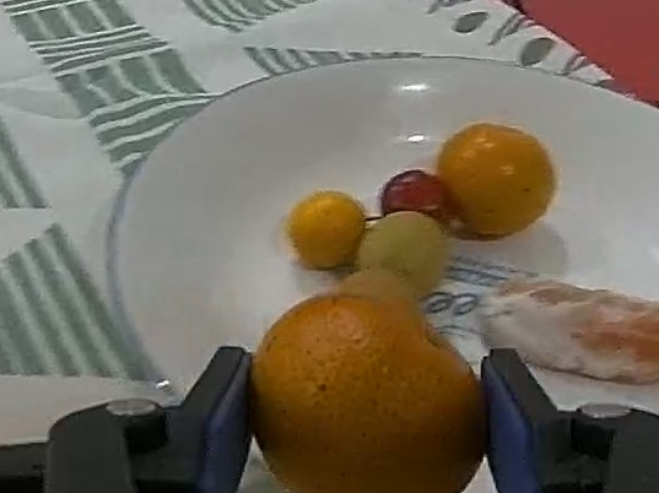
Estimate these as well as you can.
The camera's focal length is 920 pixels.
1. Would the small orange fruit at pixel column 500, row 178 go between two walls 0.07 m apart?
yes
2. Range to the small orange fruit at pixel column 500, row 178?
0.284 m
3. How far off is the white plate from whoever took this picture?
0.296 m
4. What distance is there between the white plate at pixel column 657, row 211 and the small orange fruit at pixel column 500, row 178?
0.058 m
